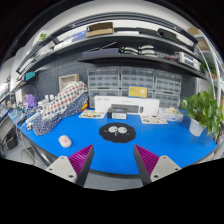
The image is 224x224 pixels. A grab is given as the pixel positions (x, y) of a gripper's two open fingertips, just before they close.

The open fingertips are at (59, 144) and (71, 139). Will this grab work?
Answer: Yes

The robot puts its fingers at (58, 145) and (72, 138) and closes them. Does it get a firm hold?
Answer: Yes

